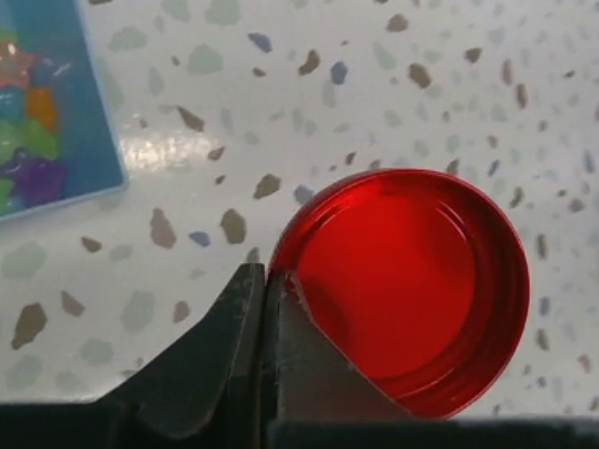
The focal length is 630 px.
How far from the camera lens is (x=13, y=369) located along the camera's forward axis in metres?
0.273

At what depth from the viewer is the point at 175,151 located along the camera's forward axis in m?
0.319

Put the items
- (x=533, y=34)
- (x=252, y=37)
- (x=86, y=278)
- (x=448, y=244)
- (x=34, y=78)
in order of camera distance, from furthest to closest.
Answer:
(x=533, y=34) → (x=252, y=37) → (x=86, y=278) → (x=34, y=78) → (x=448, y=244)

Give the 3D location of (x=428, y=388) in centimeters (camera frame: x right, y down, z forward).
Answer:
(3.3, 4.2, 16.5)

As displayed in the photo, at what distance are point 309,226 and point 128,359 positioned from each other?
18.7 centimetres

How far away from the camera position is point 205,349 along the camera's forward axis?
0.312 feet

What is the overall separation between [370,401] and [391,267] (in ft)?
0.268

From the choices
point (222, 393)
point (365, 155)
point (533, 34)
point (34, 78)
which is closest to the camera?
point (222, 393)

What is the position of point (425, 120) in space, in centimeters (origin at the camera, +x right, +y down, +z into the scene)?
(8.6, -7.1, 42.4)

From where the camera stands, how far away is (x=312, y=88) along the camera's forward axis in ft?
1.213

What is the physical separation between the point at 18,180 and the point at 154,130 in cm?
7.2

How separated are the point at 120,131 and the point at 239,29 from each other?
0.091 metres

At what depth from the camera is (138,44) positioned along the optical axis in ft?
1.010

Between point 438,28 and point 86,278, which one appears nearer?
point 86,278

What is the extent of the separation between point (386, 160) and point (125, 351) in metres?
0.197

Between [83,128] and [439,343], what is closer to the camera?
[439,343]

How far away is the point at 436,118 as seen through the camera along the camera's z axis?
0.430 m

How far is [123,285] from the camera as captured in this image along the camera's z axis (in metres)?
0.302

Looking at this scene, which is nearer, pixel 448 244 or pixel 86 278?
pixel 448 244

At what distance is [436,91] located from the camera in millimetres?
431

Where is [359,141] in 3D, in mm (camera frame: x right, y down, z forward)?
(37, -52, 389)

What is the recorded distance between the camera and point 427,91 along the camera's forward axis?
0.426 meters

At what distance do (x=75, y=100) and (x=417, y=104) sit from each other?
0.805 feet
